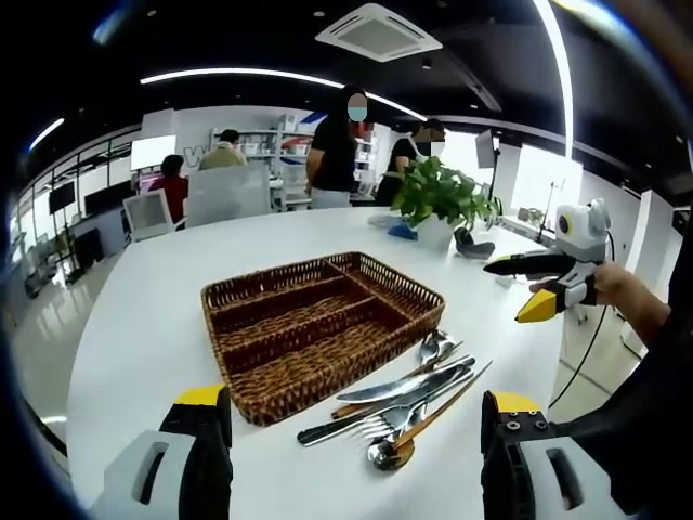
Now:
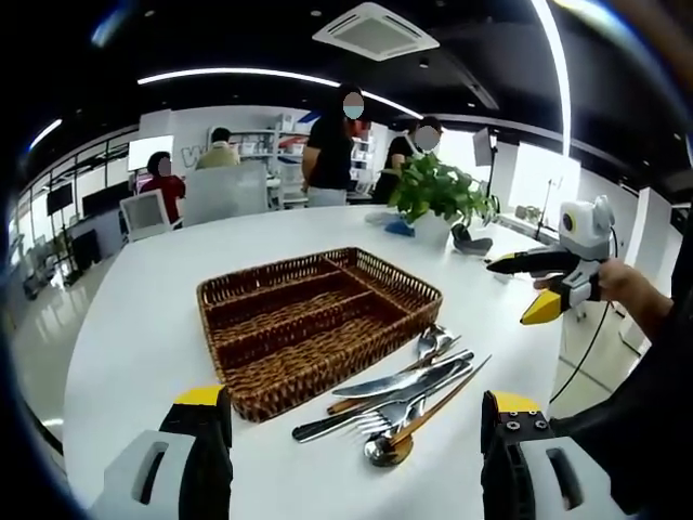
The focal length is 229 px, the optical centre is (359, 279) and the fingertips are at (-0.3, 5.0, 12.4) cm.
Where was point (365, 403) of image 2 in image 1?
[368, 408]
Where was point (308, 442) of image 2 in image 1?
[312, 446]
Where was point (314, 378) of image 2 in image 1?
[319, 383]
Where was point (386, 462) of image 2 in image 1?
[388, 465]
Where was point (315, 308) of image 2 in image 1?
[319, 313]
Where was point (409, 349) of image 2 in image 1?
[412, 355]
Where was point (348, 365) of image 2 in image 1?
[351, 370]
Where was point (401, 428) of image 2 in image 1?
[403, 432]
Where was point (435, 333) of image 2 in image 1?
[437, 338]
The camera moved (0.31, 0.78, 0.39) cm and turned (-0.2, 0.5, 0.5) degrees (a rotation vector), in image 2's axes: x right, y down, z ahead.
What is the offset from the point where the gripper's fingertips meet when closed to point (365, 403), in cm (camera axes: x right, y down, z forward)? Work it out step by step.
Match in image 1: (368, 408)
Lens distortion: too large to triangulate
Estimated depth ≈ 22.8 cm
Right of the camera ≈ 0.7 cm
Down from the camera ≈ 13.7 cm
Offset = (right, down, depth) − fingertips = (0.7, 13.7, 22.8) − (-0.3, 5.0, 12.4) = (1.0, 8.7, 10.4) cm
If I closed now, would that point be between the fingertips? no
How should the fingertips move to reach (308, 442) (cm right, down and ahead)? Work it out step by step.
Match in image 1: (312, 446)
Lens distortion: too large to triangulate
Estimated depth ≈ 18.3 cm
Right of the camera ≈ -5.1 cm
Down from the camera ≈ 16.3 cm
Offset = (right, down, depth) − fingertips = (-5.1, 16.3, 18.3) − (-0.3, 5.0, 12.4) = (-4.8, 11.3, 5.9) cm
If I closed now, would that point be between the fingertips? no
